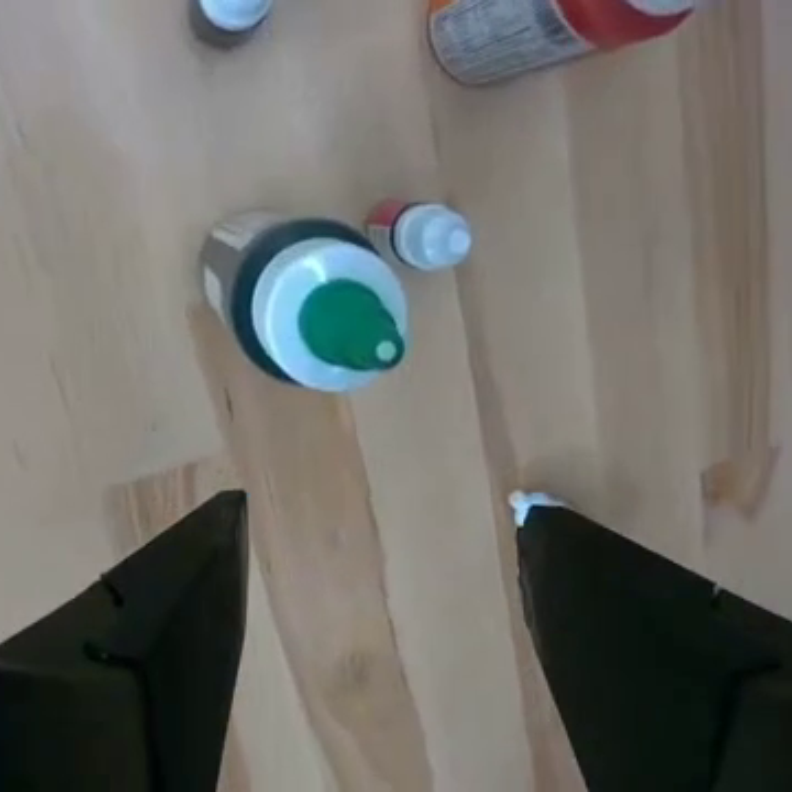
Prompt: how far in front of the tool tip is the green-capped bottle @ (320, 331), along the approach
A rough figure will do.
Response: 22 mm forward.

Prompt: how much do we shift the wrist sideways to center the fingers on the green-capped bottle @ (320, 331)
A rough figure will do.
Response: 11 mm to the left or so.

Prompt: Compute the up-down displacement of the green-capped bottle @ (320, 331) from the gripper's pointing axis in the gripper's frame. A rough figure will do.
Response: 25 mm up.

